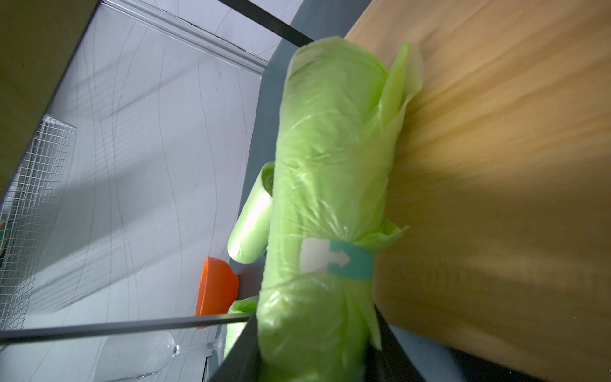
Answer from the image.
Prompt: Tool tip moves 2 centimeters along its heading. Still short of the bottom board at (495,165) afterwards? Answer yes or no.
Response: no

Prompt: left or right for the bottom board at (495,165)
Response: right

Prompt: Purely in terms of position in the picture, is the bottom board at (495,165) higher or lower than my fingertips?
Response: higher

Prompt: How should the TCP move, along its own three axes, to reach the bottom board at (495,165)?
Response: 5.9 centimeters to the right; 6.1 centimeters up; 0.8 centimeters forward

